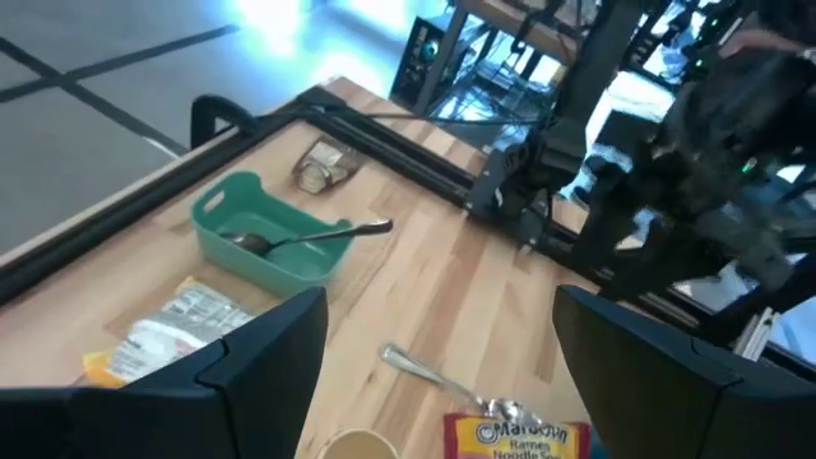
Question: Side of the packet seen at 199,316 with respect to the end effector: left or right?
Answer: left

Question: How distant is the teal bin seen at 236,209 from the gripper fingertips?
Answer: 427mm

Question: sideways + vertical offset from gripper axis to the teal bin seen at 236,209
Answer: left 213mm, down 82mm

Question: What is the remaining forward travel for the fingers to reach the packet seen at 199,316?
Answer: 209mm

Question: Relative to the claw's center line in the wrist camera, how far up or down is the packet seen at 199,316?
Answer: down 132mm

